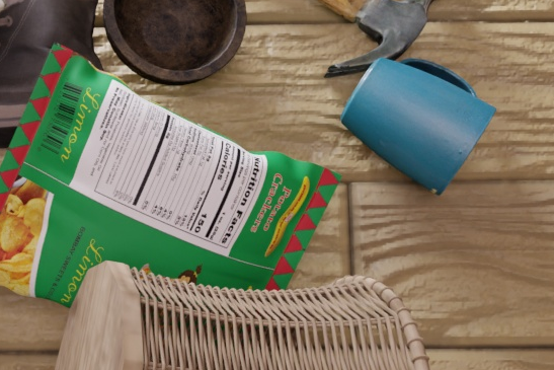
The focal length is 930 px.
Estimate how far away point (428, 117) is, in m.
0.734
